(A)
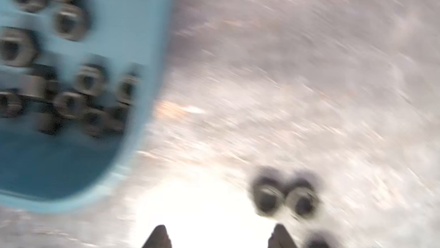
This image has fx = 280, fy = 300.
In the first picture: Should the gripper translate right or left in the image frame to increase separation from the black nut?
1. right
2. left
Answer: 1.
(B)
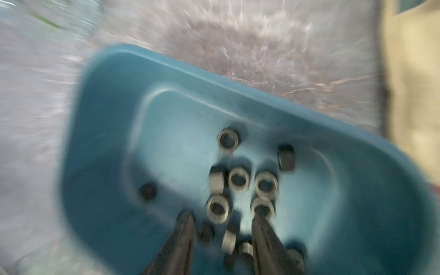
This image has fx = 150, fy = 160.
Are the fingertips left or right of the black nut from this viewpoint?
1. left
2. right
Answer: 1.
